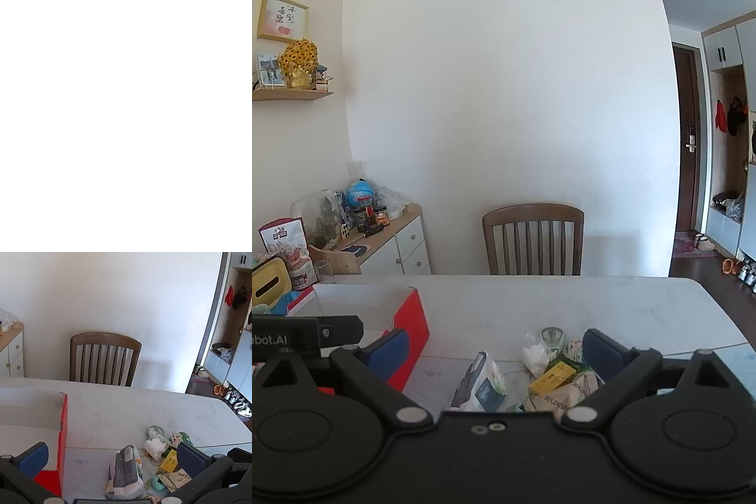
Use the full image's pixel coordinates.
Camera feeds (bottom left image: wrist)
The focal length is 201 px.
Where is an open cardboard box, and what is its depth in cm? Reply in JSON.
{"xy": [61, 431], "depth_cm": 35.0}
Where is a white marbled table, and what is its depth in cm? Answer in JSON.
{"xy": [115, 405], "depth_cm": 62.6}
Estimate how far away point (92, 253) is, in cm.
97.7
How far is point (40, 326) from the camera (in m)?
1.182
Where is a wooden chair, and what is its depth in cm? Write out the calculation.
Position in the image: (104, 360)
Opposite edges: (69, 355), (137, 361)
Size in the image = √((137 - 69)² + (361 - 355)²) = 68 px
Physical size ≈ 44.1 cm
Distance = focal length · physical size / size in the image = 201 · 44.1 / 68 = 130.4 cm
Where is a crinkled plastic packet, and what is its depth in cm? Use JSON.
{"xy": [124, 474], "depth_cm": 35.7}
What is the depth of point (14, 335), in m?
1.009
